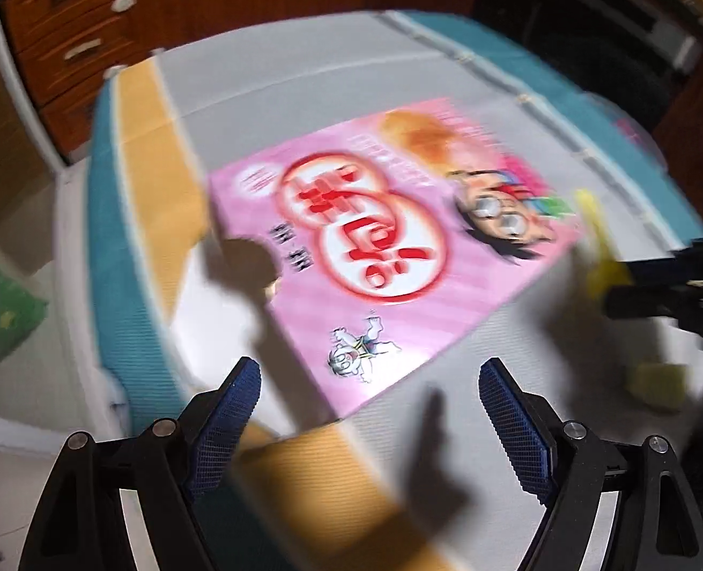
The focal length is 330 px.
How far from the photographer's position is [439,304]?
105mm

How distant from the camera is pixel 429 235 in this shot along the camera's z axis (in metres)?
0.116

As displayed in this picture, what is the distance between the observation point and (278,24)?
31.2 centimetres

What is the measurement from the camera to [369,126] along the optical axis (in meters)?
0.145

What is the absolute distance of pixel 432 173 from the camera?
0.431 feet

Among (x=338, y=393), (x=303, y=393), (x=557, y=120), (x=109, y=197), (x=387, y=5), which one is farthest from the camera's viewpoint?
(x=387, y=5)

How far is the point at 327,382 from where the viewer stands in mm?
89

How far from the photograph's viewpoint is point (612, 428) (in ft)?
0.431

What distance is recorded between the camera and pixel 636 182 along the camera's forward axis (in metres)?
0.246

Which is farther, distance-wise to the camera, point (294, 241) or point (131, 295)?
point (131, 295)

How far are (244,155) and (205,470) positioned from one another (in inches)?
7.18

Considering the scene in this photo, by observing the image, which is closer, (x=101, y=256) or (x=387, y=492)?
(x=387, y=492)

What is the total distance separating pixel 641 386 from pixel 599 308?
0.201 ft

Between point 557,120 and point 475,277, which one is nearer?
point 475,277

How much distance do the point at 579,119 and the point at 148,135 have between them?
442 mm

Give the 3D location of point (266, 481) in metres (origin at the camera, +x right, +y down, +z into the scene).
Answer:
(-0.035, 0.079, 0.113)

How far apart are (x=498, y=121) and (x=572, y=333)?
0.194 m

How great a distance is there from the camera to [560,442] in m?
0.065

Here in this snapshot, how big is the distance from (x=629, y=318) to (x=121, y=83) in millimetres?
479

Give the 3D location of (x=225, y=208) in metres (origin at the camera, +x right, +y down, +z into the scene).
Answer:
(-0.047, -0.028, 0.114)

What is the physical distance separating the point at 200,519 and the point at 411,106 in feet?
0.737

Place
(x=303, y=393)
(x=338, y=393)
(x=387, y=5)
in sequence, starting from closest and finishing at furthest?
(x=338, y=393) < (x=303, y=393) < (x=387, y=5)

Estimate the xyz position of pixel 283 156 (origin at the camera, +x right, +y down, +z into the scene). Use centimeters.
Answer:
(-2.9, -5.4, 13.0)
